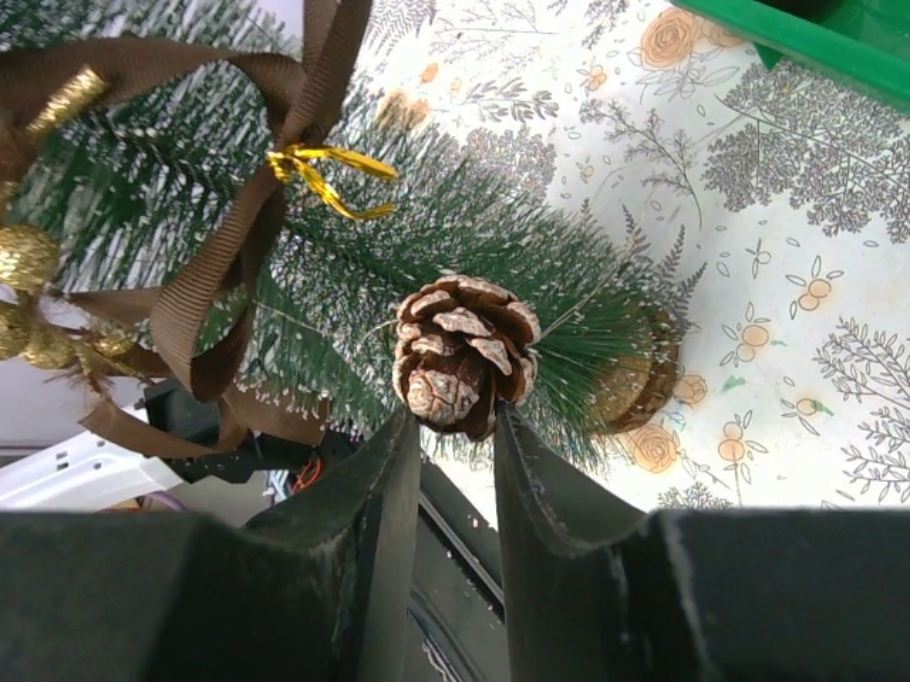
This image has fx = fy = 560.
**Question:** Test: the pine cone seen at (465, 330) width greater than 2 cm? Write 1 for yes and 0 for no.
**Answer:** 1

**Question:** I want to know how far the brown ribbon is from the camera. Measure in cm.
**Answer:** Approx. 11.2 cm.

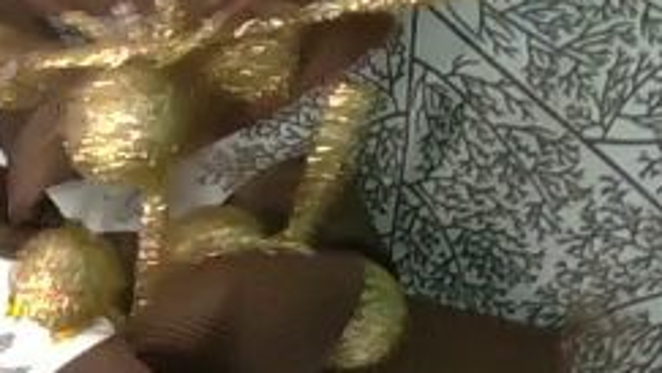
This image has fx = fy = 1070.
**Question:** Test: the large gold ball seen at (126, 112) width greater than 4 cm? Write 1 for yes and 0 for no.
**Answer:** 0

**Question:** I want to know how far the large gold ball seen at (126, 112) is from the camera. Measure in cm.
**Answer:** Approx. 13.3 cm.

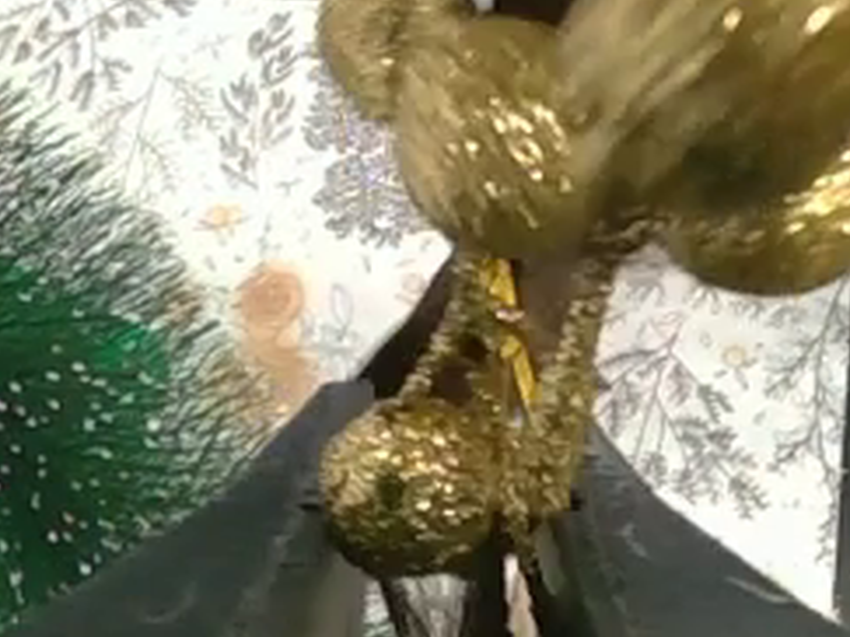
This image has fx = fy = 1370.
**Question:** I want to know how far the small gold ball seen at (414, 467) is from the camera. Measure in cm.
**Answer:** Approx. 11.4 cm.

